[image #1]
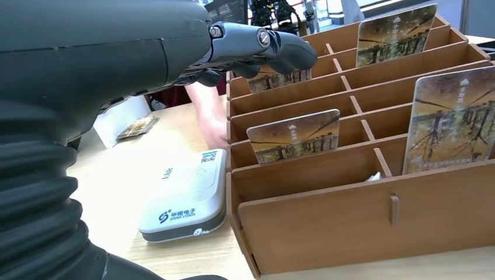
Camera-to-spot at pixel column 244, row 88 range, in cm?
21.2
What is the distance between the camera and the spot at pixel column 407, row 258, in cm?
15.9
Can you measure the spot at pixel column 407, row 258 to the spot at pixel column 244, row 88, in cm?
16.9
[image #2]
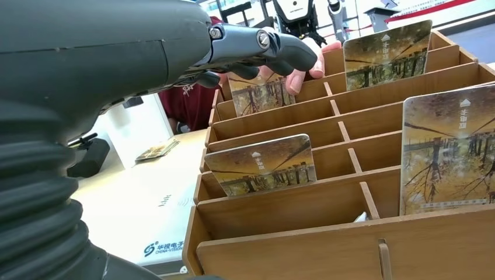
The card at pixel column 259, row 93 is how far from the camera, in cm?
18.3
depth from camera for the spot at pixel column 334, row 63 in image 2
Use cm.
19.8
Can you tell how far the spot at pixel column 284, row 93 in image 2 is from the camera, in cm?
18.1
